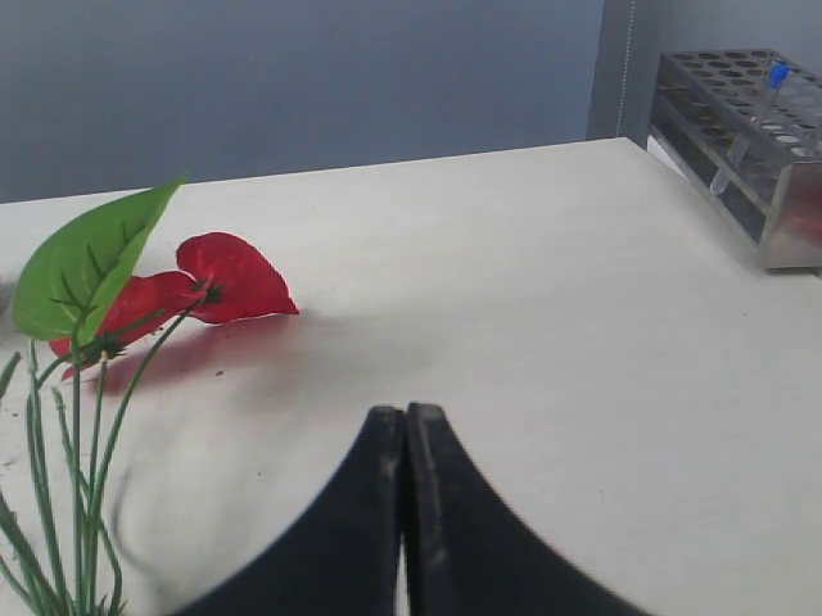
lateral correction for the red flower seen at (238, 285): left
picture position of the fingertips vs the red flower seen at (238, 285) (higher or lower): lower
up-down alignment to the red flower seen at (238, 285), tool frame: 0.074 m down
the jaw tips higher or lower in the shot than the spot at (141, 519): higher
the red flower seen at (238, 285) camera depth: 0.412 m
